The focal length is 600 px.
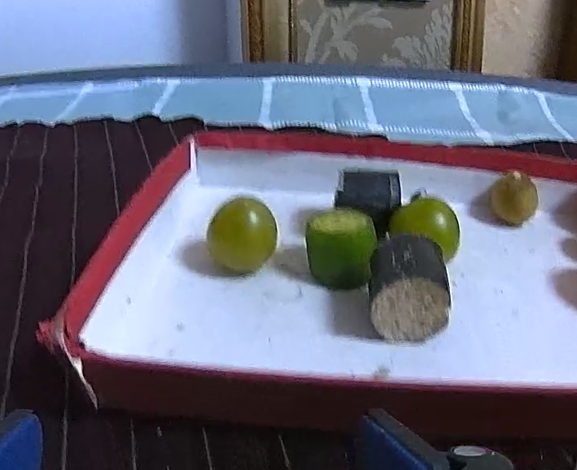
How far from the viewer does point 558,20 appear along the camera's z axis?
103.6 cm

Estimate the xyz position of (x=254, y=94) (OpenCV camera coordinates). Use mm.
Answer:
(-29, -128, 533)

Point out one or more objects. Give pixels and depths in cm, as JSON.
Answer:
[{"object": "green cylinder", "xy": [338, 248], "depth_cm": 26.5}, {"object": "dark cylinder", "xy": [408, 286], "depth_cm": 22.5}, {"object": "shallow red tray", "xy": [447, 394], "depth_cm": 17.5}, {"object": "dark block", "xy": [368, 191], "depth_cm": 29.2}]

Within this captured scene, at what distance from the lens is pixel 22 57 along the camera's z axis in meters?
0.840

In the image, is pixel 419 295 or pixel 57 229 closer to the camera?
pixel 419 295

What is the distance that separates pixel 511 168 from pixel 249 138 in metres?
0.156

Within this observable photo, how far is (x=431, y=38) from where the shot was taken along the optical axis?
0.927 meters

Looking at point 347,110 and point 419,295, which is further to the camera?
point 347,110

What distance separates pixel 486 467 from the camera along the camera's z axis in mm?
94

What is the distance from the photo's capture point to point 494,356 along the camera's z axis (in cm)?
23.3

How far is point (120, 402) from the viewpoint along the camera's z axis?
0.188m

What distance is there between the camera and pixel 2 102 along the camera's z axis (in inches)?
21.32

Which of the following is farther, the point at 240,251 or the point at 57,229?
the point at 57,229

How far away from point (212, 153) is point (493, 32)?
0.853 m

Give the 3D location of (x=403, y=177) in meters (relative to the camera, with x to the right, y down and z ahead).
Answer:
(0.068, -0.034, 0.344)

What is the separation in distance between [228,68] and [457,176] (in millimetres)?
346

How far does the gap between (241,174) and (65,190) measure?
0.113 meters

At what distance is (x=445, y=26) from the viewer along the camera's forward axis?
926 millimetres
